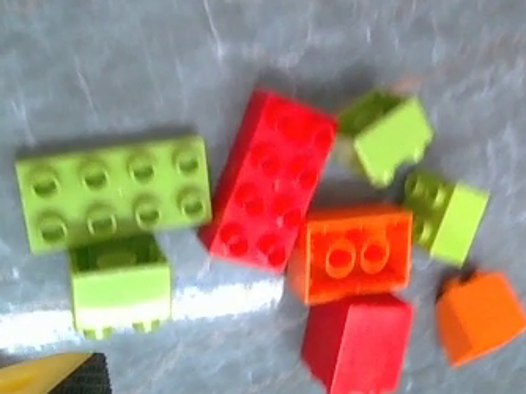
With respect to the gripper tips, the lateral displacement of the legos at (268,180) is 25 mm to the left.
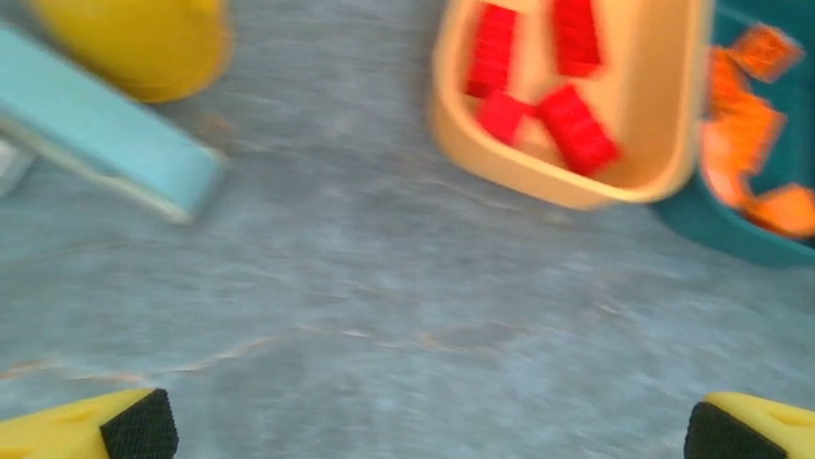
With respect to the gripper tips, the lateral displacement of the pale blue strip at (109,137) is 153 mm to the left.
